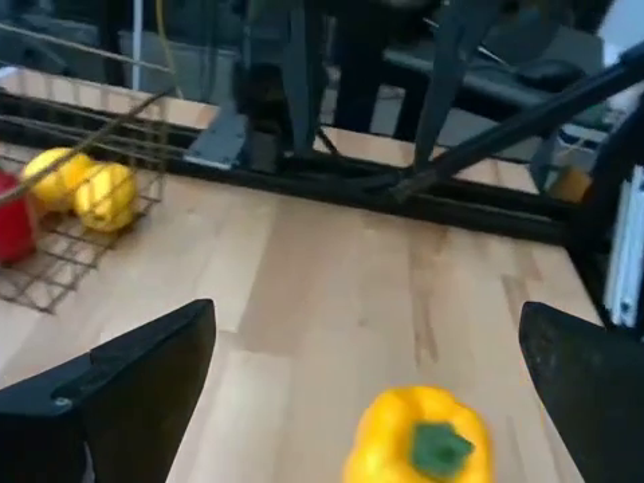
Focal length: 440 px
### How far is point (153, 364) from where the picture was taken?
Its depth is about 0.078 meters.

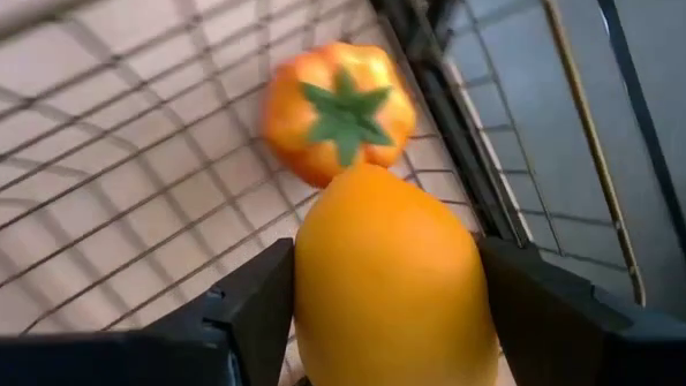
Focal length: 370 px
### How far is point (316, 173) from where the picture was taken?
Its depth is about 0.189 meters.

